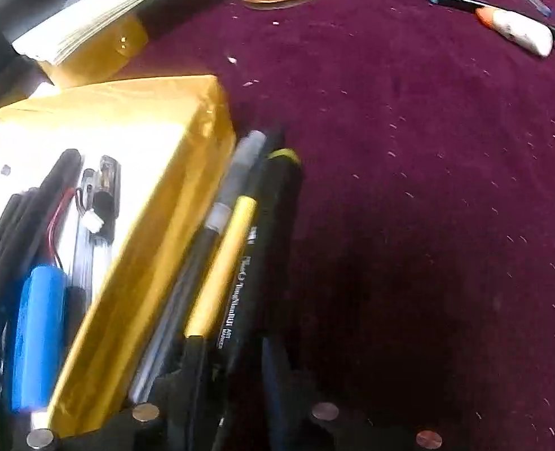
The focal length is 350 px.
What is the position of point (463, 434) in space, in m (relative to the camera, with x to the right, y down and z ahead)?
(0.071, 0.071, 0.095)

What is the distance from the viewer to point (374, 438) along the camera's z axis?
6.6 cm

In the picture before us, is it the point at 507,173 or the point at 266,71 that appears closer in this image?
the point at 507,173

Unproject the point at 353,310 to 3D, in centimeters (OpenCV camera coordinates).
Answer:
(2.9, 3.2, 12.7)

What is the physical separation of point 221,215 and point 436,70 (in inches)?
6.61

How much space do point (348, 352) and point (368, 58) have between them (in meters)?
0.18

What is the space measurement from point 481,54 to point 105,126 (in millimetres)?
268

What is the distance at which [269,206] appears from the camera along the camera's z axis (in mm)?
143

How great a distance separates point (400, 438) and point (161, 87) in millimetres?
181

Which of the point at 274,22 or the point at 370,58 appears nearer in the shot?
the point at 370,58

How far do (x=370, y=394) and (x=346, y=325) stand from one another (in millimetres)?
28

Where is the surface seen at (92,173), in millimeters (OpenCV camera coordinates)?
(-108, -33, 182)

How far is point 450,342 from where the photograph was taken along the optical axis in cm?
11.4

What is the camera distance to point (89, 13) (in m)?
0.23

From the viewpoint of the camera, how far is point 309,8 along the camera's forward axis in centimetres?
26.1

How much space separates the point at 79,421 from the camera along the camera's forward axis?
0.09 m

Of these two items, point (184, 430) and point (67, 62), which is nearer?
point (184, 430)

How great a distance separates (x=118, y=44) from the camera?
25.2 cm

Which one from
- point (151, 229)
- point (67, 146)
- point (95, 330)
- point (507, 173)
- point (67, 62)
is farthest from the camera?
point (67, 62)

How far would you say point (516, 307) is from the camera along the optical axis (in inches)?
4.53

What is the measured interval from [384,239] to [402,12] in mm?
220

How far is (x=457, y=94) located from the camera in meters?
0.18

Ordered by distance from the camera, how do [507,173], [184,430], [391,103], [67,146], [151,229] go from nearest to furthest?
[184,430], [151,229], [507,173], [391,103], [67,146]
